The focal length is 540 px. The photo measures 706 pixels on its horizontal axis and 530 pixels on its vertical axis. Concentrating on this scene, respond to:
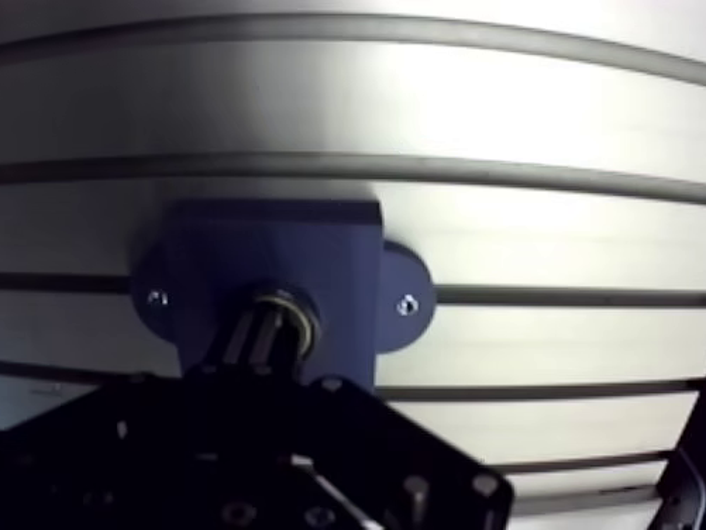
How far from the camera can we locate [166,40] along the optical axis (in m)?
0.173

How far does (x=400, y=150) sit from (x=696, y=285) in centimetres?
14.8

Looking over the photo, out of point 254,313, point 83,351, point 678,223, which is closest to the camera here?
point 254,313

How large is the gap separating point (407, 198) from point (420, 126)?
27mm

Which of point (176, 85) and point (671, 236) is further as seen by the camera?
point (671, 236)

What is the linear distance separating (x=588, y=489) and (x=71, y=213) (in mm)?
293

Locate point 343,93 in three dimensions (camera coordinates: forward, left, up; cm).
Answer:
(17.8, 0.3, 5.8)

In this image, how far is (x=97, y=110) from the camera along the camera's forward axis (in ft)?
0.587

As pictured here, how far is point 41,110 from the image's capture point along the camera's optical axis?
178 mm

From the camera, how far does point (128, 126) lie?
0.182 m

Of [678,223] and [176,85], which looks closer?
[176,85]

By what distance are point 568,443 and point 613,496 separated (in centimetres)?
6.0

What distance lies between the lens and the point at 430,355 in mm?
223

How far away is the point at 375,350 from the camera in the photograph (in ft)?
0.671

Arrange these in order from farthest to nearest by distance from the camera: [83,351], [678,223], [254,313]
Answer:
1. [83,351]
2. [678,223]
3. [254,313]

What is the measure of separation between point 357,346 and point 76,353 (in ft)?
0.439

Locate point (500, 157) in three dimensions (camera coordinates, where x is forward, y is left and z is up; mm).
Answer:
(187, -53, 39)

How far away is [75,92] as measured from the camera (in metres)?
0.176

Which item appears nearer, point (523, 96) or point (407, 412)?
point (523, 96)

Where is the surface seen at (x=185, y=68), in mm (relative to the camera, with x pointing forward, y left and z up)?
(174, 59, 69)

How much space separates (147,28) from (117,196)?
6.5 centimetres

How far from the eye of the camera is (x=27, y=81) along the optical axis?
17.3 cm

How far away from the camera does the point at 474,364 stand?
22.5 centimetres
